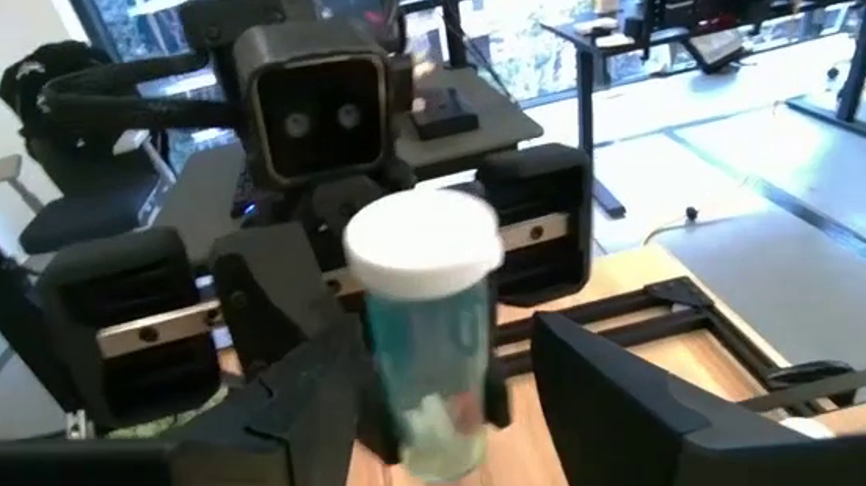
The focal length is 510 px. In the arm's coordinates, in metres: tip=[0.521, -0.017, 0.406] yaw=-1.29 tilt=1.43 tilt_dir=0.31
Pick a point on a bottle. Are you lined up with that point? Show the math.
Bottle: pixel (425, 355)
Where the gripper would land if lowered vertically: (456, 331)
Gap right in the image ~ -0.005 m
Gap up in the image ~ -0.018 m
Image right, in the arm's axes = (cos(yaw), sin(yaw)) = (cos(-1.29), sin(-1.29)) = (0.277, -0.961)
Image up, in the arm's axes = (-sin(yaw), cos(yaw)) = (0.961, 0.277)
Move = gap right * image right + gap up * image up = -0.005 * (0.277, -0.961) + (-0.018) * (0.961, 0.277) = (-0.019, 0.000) m
New position = tip + move = (0.521, -0.017) + (-0.019, 0.000) = (0.502, -0.017) m
Distance to move = sqrt((-0.019)**2 + 0.000**2) = 0.019 m
Lined up (within 0.02 m)? 0.019 < 0.02, so yes
